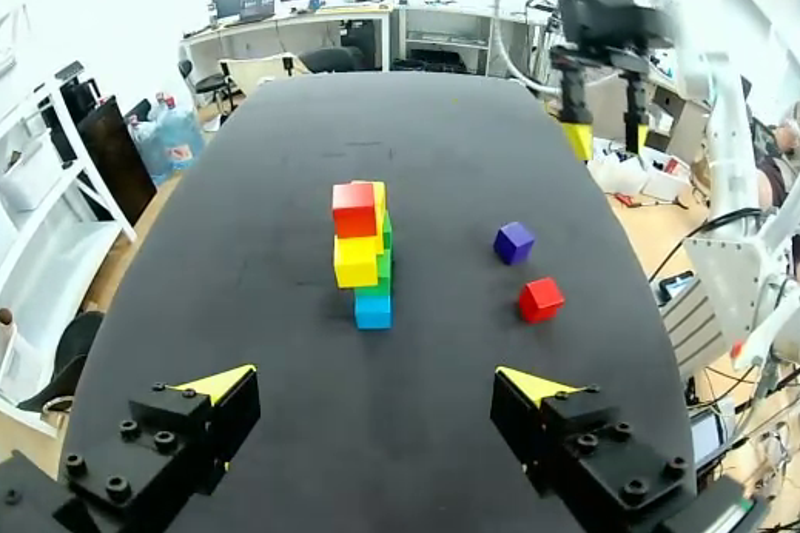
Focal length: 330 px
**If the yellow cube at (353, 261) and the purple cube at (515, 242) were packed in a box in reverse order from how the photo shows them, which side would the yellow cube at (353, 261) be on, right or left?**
Right.

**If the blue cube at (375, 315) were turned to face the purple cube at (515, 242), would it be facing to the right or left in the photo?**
Right.

